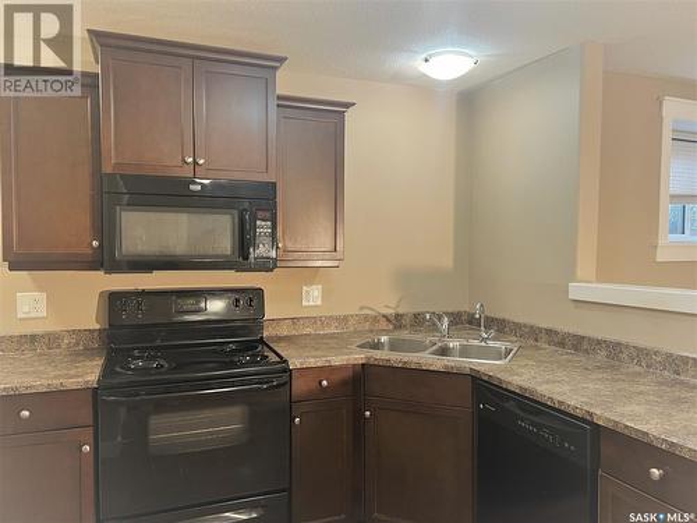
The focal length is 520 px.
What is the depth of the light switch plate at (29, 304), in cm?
238.3
